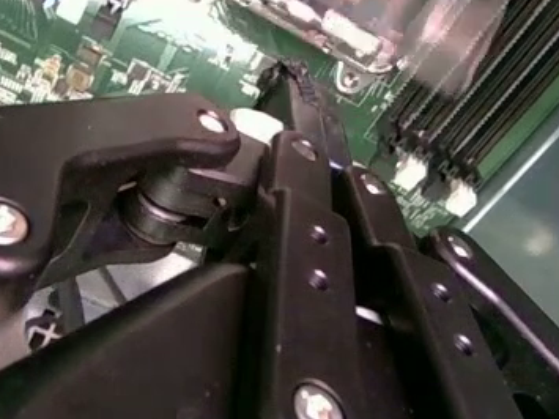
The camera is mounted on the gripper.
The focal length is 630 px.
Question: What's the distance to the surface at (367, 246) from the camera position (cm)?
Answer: about 11 cm

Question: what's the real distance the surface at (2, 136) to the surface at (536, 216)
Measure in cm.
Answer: about 16 cm

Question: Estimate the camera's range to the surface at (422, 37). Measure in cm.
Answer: about 19 cm

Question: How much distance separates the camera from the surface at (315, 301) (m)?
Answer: about 0.08 m

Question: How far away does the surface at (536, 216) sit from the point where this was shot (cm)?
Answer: about 20 cm

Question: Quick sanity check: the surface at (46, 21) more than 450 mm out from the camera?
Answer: no

